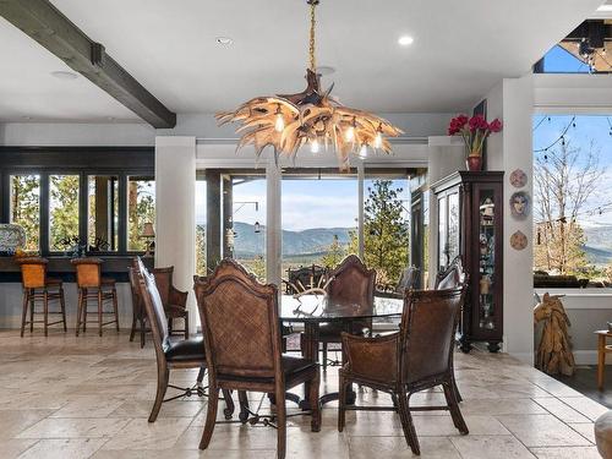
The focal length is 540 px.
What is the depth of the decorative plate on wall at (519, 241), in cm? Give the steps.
Endpoints: (519, 230), (519, 250)
Real size: about 20.8 cm
Size in the image = 250 - 230 = 20 px
Distance from the camera = focal length * real size / size in the image = 540 * 20.8 / 20 = 561.6 cm
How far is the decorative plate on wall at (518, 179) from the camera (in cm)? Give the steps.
Endpoints: (518, 169), (518, 188)
Real size: about 19.8 cm
Size in the image = 188 - 169 = 19 px
Distance from the camera = focal length * real size / size in the image = 540 * 19.8 / 19 = 562.7 cm
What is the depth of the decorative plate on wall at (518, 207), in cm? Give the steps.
Endpoints: (519, 191), (519, 220)
Real size: about 30.7 cm
Size in the image = 220 - 191 = 29 px
Distance from the camera = focal length * real size / size in the image = 540 * 30.7 / 29 = 571.7 cm
